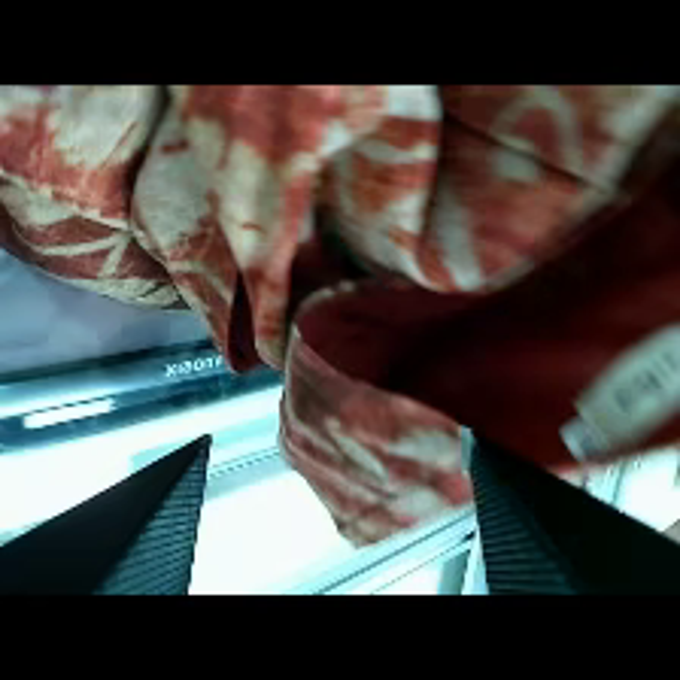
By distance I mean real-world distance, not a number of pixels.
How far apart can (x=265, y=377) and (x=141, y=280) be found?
0.099 m

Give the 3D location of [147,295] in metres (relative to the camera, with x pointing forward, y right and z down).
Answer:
(0.233, -0.055, -0.018)

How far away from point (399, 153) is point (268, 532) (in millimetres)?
227

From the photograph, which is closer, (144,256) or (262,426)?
(144,256)

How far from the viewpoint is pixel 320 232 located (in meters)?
0.183

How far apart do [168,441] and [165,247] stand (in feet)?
0.381

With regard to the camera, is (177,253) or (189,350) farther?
(189,350)

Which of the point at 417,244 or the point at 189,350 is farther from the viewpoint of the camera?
the point at 189,350

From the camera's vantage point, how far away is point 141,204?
0.195 meters

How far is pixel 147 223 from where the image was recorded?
7.75 inches

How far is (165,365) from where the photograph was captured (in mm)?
282

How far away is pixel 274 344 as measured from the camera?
0.651 ft

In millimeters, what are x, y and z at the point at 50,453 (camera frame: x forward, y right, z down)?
(265, -98, 37)

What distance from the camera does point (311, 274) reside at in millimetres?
189

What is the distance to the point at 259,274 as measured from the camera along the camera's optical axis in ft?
0.607

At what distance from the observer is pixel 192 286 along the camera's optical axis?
20.7 cm

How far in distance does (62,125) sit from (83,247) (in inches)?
1.71

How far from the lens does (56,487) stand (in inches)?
10.57

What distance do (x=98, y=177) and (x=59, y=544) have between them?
13.1 centimetres

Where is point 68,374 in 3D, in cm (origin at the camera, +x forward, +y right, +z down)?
(26.0, -8.9, 0.8)
